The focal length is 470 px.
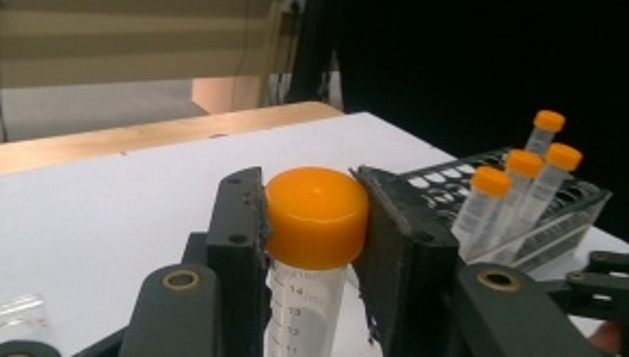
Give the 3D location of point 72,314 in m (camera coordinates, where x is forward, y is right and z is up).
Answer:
(0.284, -0.157, -0.088)

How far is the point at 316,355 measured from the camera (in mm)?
110

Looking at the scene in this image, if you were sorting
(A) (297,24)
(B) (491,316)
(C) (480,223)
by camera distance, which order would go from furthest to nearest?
(A) (297,24)
(C) (480,223)
(B) (491,316)

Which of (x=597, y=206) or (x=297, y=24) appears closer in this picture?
(x=597, y=206)

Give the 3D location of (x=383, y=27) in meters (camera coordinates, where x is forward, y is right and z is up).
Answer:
(1.481, 0.205, 0.458)

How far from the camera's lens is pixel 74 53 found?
144.8 centimetres

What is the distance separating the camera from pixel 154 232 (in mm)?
378

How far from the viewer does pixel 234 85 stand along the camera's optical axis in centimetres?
187.9

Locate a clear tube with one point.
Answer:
(303,342)

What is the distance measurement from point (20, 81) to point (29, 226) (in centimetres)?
129.1

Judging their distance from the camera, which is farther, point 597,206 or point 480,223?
point 597,206

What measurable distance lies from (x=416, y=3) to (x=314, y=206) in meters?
1.393

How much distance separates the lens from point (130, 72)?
1590 mm

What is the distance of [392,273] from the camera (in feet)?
0.273

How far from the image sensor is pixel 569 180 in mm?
459

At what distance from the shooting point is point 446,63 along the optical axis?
4.305 feet

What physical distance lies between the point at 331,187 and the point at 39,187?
15.16 inches

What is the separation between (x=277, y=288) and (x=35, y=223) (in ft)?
1.091
